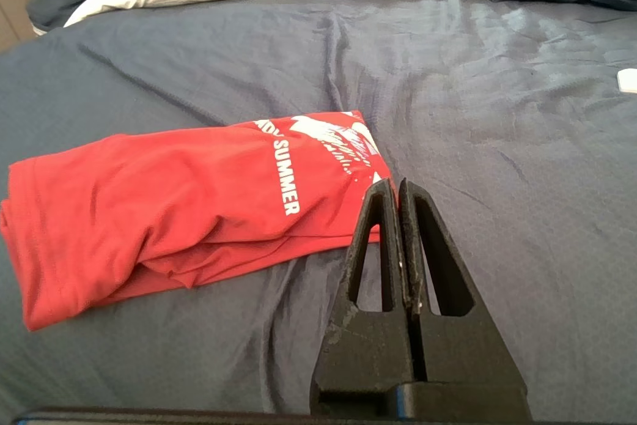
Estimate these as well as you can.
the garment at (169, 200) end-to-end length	11.6 inches
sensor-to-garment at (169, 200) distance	11.3 inches
